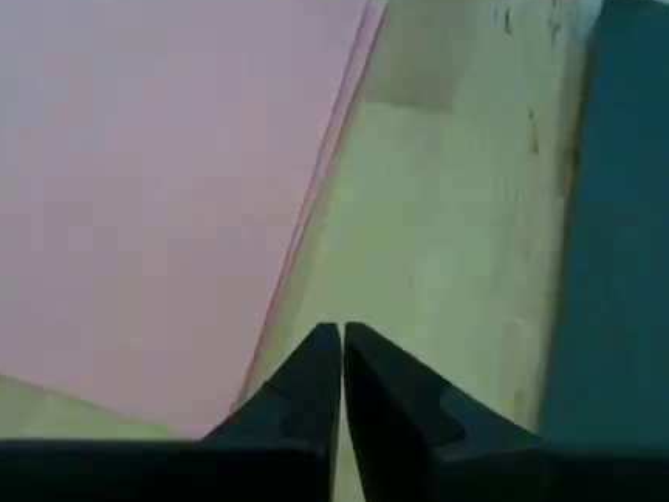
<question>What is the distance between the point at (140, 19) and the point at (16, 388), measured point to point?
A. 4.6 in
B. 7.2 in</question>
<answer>B.</answer>
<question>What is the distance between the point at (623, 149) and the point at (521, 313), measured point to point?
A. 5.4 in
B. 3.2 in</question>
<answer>B.</answer>
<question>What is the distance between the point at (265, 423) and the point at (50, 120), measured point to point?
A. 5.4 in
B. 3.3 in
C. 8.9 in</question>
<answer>C.</answer>
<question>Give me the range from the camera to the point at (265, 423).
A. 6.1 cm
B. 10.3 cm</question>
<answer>A.</answer>
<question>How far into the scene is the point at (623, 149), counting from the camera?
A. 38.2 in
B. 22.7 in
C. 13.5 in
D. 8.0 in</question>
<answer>D.</answer>
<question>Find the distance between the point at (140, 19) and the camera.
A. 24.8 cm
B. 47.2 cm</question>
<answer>A.</answer>
